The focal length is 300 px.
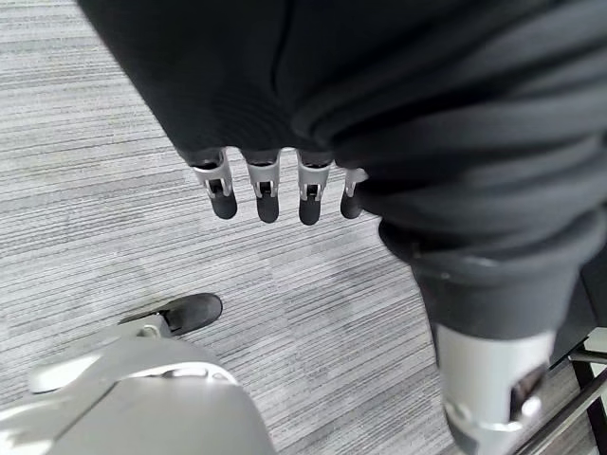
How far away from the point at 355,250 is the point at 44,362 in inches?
25.24

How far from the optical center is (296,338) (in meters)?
0.66

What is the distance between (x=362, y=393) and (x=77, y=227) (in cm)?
69.3

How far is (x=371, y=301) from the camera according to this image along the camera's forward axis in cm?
73.7

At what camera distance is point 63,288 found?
0.52 m

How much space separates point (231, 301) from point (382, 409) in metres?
0.46

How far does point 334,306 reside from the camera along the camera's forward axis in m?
0.70

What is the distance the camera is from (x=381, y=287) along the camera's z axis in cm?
75.3

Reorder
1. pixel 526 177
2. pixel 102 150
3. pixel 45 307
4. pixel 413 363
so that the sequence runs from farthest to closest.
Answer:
1. pixel 413 363
2. pixel 102 150
3. pixel 45 307
4. pixel 526 177

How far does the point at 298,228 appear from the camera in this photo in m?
0.69

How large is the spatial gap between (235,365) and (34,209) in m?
0.46

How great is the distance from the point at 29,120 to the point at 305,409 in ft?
2.56

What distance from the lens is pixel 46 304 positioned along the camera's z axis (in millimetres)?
509

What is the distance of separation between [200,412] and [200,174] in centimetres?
11.6

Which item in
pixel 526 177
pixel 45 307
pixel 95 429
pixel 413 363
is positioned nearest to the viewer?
pixel 526 177

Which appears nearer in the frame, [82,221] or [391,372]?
[82,221]

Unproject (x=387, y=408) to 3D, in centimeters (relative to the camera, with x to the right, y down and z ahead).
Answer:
(19.7, 39.5, 72.7)

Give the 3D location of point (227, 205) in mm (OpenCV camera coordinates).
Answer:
(-50, -27, 182)

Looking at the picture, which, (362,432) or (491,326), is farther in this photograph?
(362,432)

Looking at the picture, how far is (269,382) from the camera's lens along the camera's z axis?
0.63m

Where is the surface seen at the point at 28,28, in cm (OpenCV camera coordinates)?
(-52.2, -41.4, 53.4)

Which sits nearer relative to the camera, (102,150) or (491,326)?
(491,326)

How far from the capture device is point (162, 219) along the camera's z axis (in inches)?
22.99
